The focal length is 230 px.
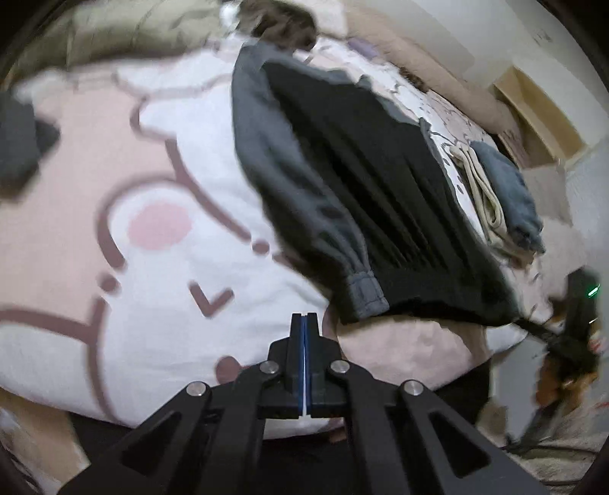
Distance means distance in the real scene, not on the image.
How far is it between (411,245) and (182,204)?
210mm

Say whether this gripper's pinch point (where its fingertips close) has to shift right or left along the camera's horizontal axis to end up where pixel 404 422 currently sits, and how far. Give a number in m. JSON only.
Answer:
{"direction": "right", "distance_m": 0.032}

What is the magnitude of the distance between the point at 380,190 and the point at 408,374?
0.609 feet

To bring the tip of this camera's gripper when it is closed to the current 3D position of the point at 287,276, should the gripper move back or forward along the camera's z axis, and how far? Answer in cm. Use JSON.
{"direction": "forward", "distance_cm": 4.0}

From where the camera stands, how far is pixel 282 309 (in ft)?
0.53

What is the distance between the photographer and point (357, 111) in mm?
288

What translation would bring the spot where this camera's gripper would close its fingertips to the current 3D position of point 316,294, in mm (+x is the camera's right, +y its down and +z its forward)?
(11, -9, 44)

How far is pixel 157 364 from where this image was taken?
0.365 feet

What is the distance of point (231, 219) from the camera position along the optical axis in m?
0.17

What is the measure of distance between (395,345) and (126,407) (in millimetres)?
219

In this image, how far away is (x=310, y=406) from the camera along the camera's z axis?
0.07 meters

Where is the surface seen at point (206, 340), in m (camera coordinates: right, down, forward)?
(-0.060, 0.050, 0.131)

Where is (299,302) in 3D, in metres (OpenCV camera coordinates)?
(-0.002, 0.030, 0.167)

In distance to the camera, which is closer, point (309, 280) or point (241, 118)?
point (309, 280)

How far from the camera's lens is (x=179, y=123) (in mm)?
183

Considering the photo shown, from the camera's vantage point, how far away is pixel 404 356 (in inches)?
7.52

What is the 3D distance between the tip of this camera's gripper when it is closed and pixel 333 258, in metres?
0.06

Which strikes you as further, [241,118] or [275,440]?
[241,118]

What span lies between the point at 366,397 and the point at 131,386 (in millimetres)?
135

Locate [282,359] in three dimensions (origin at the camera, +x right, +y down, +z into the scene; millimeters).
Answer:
(-8, 40, 90)

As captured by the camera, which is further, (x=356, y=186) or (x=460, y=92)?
(x=460, y=92)

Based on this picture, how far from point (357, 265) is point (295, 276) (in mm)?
47

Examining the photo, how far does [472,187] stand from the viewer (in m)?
0.41

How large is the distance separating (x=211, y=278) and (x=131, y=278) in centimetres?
5.6

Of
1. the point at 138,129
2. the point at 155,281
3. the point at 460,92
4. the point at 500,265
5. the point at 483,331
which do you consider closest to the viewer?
the point at 155,281

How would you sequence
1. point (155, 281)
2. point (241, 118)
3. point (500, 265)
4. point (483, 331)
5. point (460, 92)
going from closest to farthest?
point (155, 281), point (241, 118), point (483, 331), point (500, 265), point (460, 92)

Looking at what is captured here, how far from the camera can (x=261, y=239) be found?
173 millimetres
